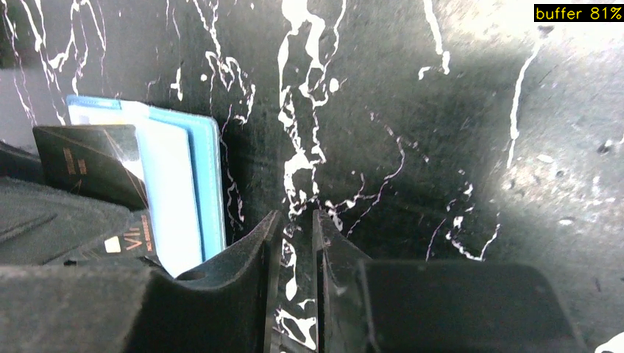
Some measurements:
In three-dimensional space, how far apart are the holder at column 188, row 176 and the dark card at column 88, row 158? They're about 6.6 centimetres apart.
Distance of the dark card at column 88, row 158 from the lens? It's roughly 17.9 centimetres from the lens.
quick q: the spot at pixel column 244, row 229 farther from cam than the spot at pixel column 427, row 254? Yes
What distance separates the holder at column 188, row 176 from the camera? Roughly 16.3 centimetres.
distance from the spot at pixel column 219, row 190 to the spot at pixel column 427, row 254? ~10.0 centimetres
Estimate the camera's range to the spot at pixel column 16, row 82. Estimated at 25.2 centimetres.
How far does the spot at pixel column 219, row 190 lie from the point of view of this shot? Estimated at 15.8 centimetres.
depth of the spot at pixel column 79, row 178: Its depth is about 18.0 centimetres.
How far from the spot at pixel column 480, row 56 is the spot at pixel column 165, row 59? That's roughly 15.1 centimetres.
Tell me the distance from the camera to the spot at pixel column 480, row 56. It's roughly 10.5 centimetres from the lens.
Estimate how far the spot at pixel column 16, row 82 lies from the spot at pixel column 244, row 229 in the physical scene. I get 23.6 centimetres.
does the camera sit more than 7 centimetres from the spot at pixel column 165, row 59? Yes
